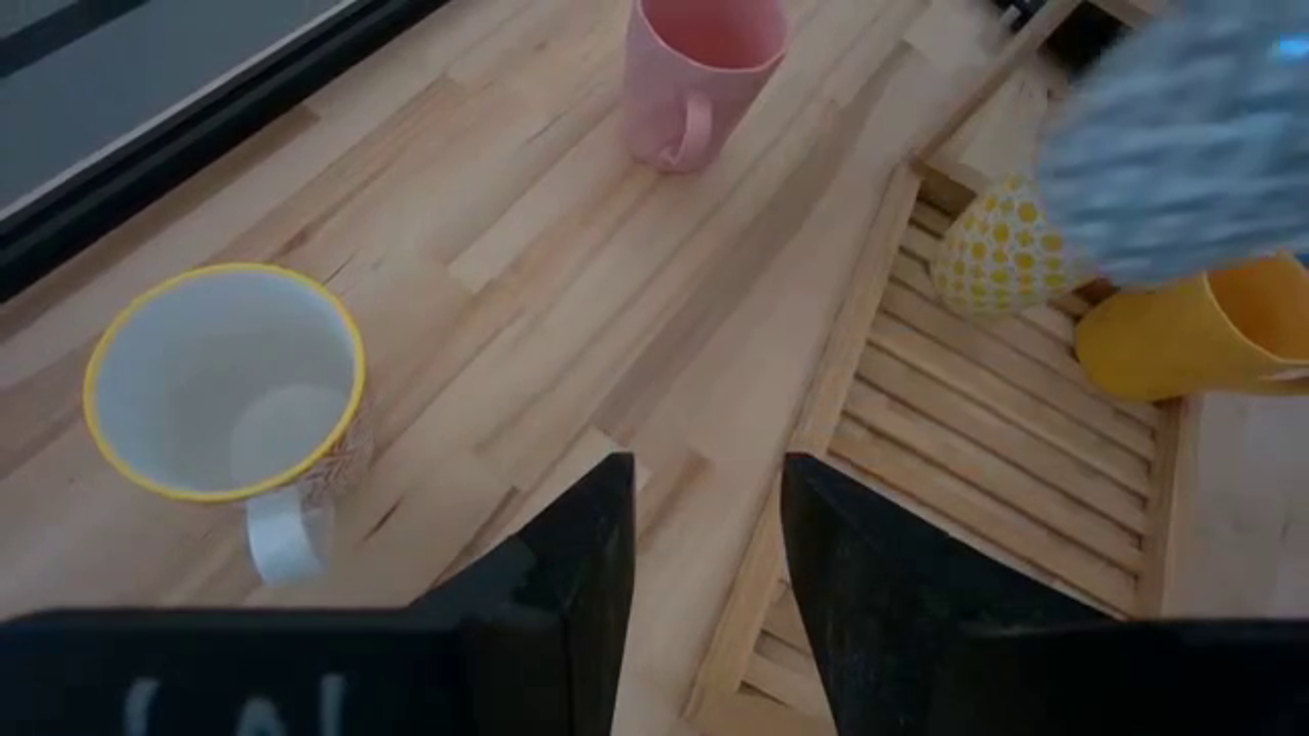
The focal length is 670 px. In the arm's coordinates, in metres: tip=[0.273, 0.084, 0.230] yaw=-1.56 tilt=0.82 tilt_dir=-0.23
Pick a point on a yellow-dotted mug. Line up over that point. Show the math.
Yellow-dotted mug: at (1007, 266)
Going straight down, the gripper lands at: (561, 620)
Offset right in the picture ≈ 0.239 m
Offset up in the picture ≈ 0.192 m
Picture right, in the arm's axes = (cos(yaw), sin(yaw)) = (cos(-1.56), sin(-1.56)) = (0.011, -1.000)
Picture up, in the arm's axes = (-sin(yaw), cos(yaw)) = (1.000, 0.011)
Move = offset right × picture right + offset up × picture up = 0.239 × (0.011, -1.000) + 0.192 × (1.000, 0.011) = (0.195, -0.237) m
Target = tip + move = (0.273, 0.084) + (0.195, -0.237) = (0.468, -0.153) m
Length of the move = √(0.195² + (-0.237)²) = 0.307 m
Already lined up (within 0.02 m)? 0.307 ≥ 0.02, so no
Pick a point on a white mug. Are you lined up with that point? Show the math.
White mug: at (226, 401)
Going straight down, the gripper lands at: (561, 620)
Offset right in the picture ≈ -0.162 m
Offset up in the picture ≈ 0.088 m
Picture right, in the arm's axes = (cos(yaw), sin(yaw)) = (cos(-1.56), sin(-1.56)) = (0.011, -1.000)
Picture up, in the arm's axes = (-sin(yaw), cos(yaw)) = (1.000, 0.011)
Move = offset right × picture right + offset up × picture up = -0.162 × (0.011, -1.000) + 0.088 × (1.000, 0.011) = (0.086, 0.163) m
Target = tip + move = (0.273, 0.084) + (0.086, 0.163) = (0.359, 0.247) m
Length of the move = √(0.086² + 0.163²) = 0.184 m
Lined up (within 0.02 m)? 0.184 ≥ 0.02, so no
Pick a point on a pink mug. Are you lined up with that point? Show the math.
Pink mug: at (706, 43)
Going straight down, the gripper lands at: (561, 620)
Offset right in the picture ≈ 0.059 m
Offset up in the picture ≈ 0.324 m
Picture right, in the arm's axes = (cos(yaw), sin(yaw)) = (cos(-1.56), sin(-1.56)) = (0.011, -1.000)
Picture up, in the arm's axes = (-sin(yaw), cos(yaw)) = (1.000, 0.011)
Move = offset right × picture right + offset up × picture up = 0.059 × (0.011, -1.000) + 0.324 × (1.000, 0.011) = (0.325, -0.055) m
Target = tip + move = (0.273, 0.084) + (0.325, -0.055) = (0.598, 0.029) m
Length of the move = √(0.325² + (-0.055)²) = 0.330 m
Lined up (within 0.02 m)? 0.330 ≥ 0.02, so no
